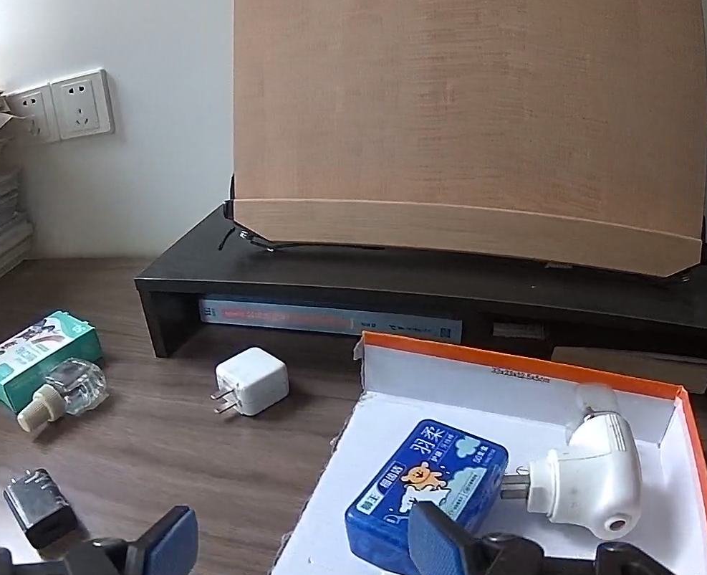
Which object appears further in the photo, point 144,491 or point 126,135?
point 126,135

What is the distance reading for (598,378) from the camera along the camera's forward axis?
1.061 ft

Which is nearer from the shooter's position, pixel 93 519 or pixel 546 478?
pixel 546 478

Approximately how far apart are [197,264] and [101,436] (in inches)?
6.23

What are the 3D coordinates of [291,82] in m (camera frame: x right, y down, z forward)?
(-0.047, -0.170, 0.415)

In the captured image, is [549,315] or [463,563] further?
[549,315]

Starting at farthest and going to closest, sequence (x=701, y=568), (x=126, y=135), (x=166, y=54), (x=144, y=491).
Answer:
(x=126, y=135) > (x=166, y=54) > (x=144, y=491) > (x=701, y=568)

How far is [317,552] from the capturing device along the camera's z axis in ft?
0.857

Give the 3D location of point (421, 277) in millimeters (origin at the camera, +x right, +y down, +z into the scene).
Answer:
(49, -8, 386)

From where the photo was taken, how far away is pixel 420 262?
0.410 m

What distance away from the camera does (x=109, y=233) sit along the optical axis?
65.6cm

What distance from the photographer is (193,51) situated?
0.535 metres

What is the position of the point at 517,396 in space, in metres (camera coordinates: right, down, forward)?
(0.113, 0.070, 0.347)

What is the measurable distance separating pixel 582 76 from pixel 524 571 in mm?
393

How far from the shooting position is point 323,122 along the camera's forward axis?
1.371ft

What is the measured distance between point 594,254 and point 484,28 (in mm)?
192

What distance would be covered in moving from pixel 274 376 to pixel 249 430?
0.042 metres

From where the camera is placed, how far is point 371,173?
41.9cm

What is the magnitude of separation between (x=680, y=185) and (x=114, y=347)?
0.512 metres

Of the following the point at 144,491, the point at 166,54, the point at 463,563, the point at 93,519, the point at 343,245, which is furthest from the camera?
the point at 166,54

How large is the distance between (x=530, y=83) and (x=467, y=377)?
23.0cm

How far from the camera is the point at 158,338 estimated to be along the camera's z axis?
0.430 m

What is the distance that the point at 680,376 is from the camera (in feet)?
1.214
